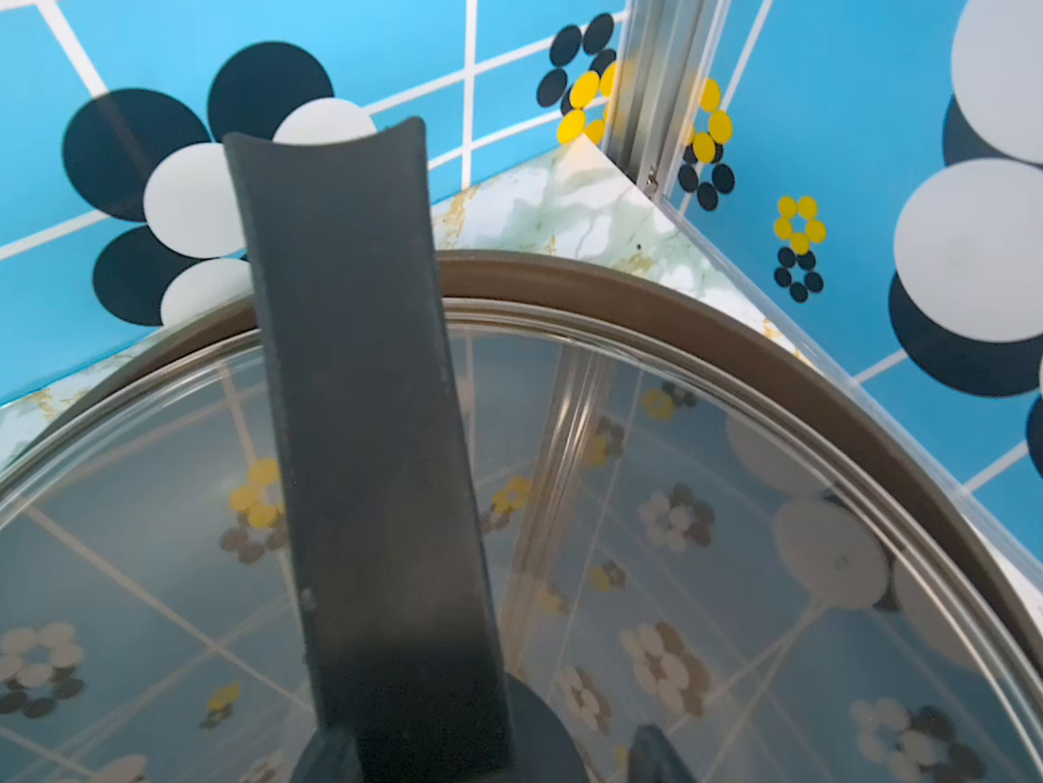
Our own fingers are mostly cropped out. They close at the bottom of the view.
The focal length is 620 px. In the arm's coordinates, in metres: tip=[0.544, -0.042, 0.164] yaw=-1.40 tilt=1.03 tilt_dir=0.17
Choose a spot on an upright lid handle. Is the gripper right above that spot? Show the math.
Upright lid handle: at (354, 441)
Where the gripper would land: (482, 761)
Error right in the picture ≈ -0.021 m
Error up in the picture ≈ 0.040 m
Picture right, in the arm's axes = (cos(yaw), sin(yaw)) = (cos(-1.40), sin(-1.40)) = (0.170, -0.985)
Picture up, in the arm's axes = (-sin(yaw), cos(yaw)) = (0.985, 0.170)
Move = error right * picture right + error up * picture up = -0.021 * (0.170, -0.985) + 0.040 * (0.985, 0.170) = (0.036, 0.027) m
New position = tip + move = (0.544, -0.042) + (0.036, 0.027) = (0.580, -0.015) m
Length of the move = sqrt(0.036^2 + 0.027^2) = 0.045 m
Lined up (within 0.02 m)? 0.045 >= 0.02, so no
